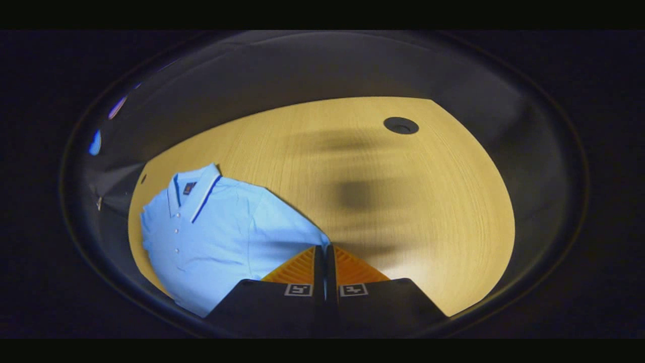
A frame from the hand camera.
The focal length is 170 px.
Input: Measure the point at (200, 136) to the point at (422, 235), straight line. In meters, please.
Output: 0.577 meters.
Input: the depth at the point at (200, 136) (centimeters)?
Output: 36.1 centimeters.
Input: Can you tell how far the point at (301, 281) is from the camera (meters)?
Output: 0.083 meters.
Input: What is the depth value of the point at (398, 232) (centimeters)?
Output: 16.1 centimeters.
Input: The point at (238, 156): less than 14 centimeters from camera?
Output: No.
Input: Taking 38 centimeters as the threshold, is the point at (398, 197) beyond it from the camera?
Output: No.
